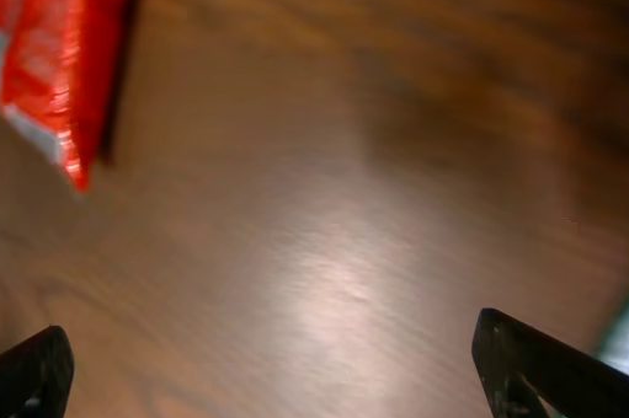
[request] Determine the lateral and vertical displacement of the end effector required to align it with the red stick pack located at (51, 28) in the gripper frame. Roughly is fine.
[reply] 10 cm left, then 7 cm up
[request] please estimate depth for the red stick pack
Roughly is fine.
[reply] 19 cm
